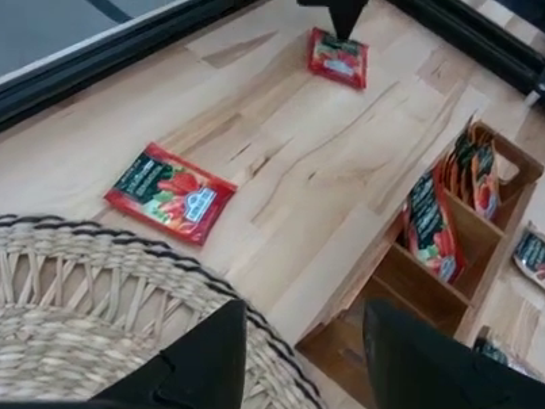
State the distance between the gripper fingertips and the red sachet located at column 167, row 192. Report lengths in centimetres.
Approximately 22.8 centimetres.
